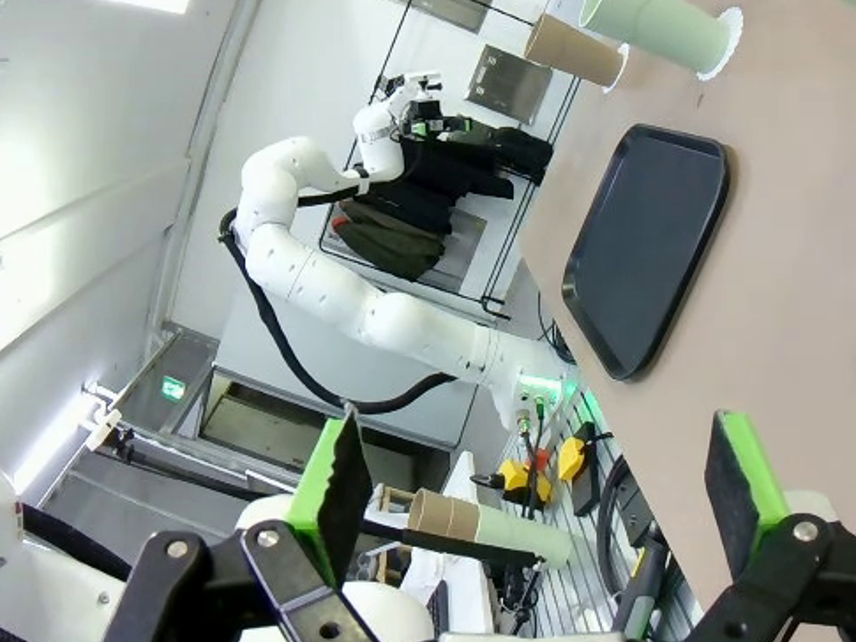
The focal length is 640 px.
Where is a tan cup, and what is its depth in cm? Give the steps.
Position in the image: (558, 44)
Endpoints: (531, 34), (618, 72)
Span in the image = √((618 − 531)² + (72 − 34)²) = 95 px
Actual span ≈ 16.1 cm
Distance = focal length × actual span ÷ span in the image = 640 × 16.1 ÷ 95 = 108.5 cm
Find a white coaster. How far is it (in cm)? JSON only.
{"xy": [735, 18], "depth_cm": 67.5}
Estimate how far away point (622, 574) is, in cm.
76.4
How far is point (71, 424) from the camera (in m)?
2.915
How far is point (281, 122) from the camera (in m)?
4.333
